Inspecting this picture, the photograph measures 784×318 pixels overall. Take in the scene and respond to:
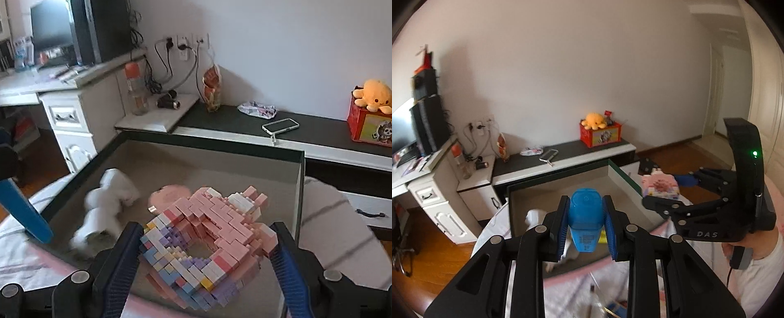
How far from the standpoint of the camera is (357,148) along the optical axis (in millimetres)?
907

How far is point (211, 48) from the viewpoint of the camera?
1.18 meters

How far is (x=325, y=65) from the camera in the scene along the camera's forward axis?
1.01 metres

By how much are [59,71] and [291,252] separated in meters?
1.38

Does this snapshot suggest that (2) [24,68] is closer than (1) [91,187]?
No

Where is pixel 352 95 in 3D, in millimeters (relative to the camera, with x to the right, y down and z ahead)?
(746, -308, 1031)

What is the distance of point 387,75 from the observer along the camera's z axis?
2.940ft

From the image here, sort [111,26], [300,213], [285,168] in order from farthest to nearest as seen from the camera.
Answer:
[111,26]
[285,168]
[300,213]

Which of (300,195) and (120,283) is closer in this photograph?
(120,283)

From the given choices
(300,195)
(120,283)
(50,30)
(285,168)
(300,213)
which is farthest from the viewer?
(50,30)

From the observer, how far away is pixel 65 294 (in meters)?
0.06

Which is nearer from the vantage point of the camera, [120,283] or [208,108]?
[120,283]

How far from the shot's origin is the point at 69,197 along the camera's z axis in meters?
0.30

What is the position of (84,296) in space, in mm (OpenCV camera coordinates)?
(-35, 42, 65)

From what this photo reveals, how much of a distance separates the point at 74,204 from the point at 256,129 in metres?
0.90

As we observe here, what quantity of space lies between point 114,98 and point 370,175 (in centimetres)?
122.1

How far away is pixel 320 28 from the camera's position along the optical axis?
92.4 centimetres

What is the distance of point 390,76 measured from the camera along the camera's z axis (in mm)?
892

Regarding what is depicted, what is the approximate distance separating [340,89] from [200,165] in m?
1.01

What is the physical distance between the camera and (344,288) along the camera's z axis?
0.06 metres

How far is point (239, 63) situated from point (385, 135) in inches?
30.01

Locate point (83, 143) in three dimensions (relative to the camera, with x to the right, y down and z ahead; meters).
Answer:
(-0.525, -0.071, 1.106)

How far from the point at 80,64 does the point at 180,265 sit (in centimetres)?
125.9
